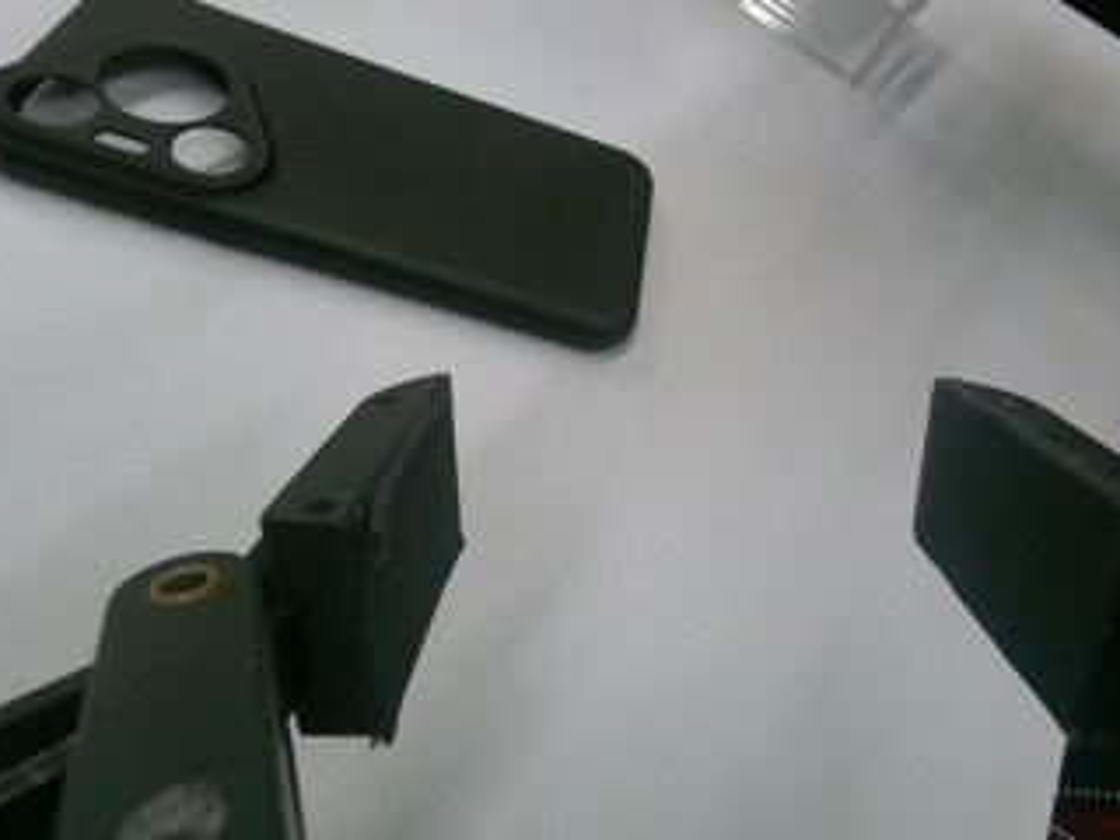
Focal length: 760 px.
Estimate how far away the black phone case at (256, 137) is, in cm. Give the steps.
Actual size ≈ 16.0 cm
Endpoints: (16, 63), (641, 257)
Size in pixels = √((641 − 16)² + (257 − 63)²) = 654 px
Distance from the camera = focal length × actual size / size in pixels = 760 × 16.0 / 654 = 18.6 cm
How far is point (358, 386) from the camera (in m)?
0.18
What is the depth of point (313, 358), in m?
0.18
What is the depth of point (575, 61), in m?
0.27
